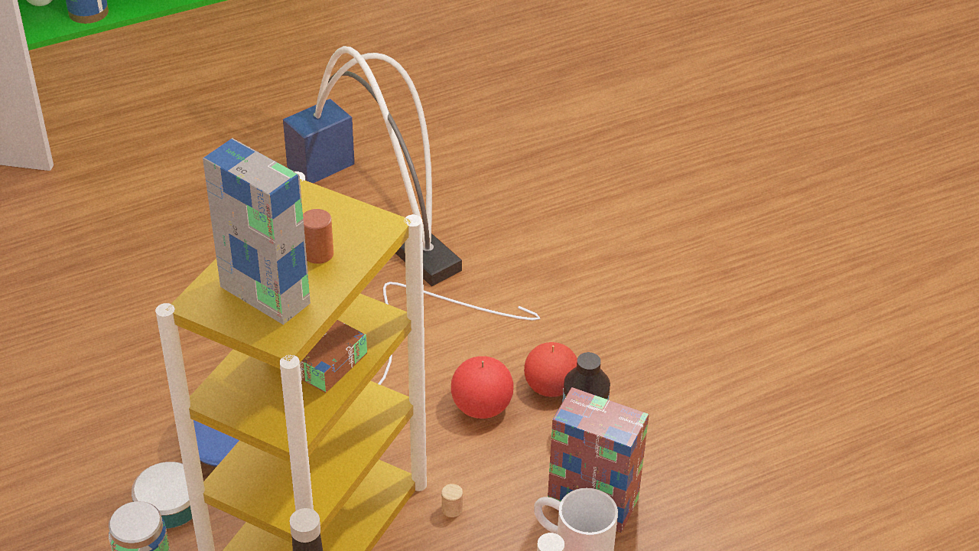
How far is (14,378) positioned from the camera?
7.048ft

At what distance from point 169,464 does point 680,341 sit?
0.718m

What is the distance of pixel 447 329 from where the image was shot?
222.9 cm

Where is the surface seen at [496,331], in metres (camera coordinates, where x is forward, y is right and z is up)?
(2.227, 0.010, -0.079)

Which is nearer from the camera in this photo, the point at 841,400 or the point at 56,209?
the point at 841,400

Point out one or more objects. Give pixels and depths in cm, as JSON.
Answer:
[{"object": "mug", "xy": [582, 517], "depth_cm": 195.4}, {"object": "box", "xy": [598, 450], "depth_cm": 189.2}]

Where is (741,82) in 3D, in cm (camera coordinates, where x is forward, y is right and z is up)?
(266.7, 42.2, 32.3)

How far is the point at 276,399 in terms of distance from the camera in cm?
172.0

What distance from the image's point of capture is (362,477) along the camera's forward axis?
1.839 m

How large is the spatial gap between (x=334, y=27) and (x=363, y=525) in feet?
3.616

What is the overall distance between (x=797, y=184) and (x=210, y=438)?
995 mm

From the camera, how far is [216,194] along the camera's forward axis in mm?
1543

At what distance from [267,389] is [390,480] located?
329 millimetres

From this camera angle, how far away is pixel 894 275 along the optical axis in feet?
7.624

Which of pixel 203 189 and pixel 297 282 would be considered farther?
pixel 203 189

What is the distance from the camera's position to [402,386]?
7.050 ft

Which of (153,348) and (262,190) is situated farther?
(153,348)

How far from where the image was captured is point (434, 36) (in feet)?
9.024
